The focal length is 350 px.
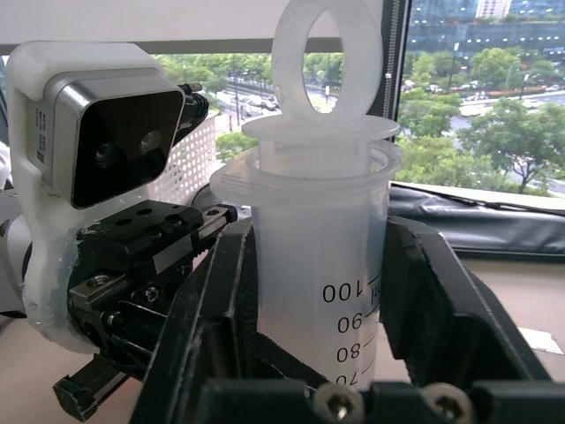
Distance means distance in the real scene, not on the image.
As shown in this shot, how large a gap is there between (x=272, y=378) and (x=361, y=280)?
0.033m

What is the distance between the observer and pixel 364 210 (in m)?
0.082

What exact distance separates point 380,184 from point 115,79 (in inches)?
3.28

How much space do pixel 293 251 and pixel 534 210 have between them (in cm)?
52.9

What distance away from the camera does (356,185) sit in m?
0.080

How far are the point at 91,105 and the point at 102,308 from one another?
0.063 m

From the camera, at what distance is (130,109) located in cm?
10.7

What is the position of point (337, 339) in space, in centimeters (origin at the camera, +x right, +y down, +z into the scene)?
(1.6, 3.3, 9.3)

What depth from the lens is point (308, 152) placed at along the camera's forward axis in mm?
82

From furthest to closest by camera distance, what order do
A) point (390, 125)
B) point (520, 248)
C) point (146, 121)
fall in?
point (520, 248) → point (146, 121) → point (390, 125)

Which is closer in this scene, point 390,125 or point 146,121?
point 390,125

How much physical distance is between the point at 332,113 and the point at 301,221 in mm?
27

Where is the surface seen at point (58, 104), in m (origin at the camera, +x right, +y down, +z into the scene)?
(-0.059, -0.030, 0.092)

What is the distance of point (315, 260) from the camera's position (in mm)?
84

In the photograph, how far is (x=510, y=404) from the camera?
2.08 inches

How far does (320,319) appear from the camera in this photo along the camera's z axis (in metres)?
0.090

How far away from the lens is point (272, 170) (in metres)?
0.086

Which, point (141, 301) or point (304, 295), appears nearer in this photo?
point (304, 295)

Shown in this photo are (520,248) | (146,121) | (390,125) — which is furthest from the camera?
(520,248)

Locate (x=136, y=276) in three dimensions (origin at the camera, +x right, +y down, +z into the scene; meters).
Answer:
(-0.050, 0.021, 0.121)

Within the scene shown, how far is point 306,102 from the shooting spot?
84 millimetres

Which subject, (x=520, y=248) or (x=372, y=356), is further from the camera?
(x=520, y=248)

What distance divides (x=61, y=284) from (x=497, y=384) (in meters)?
0.131
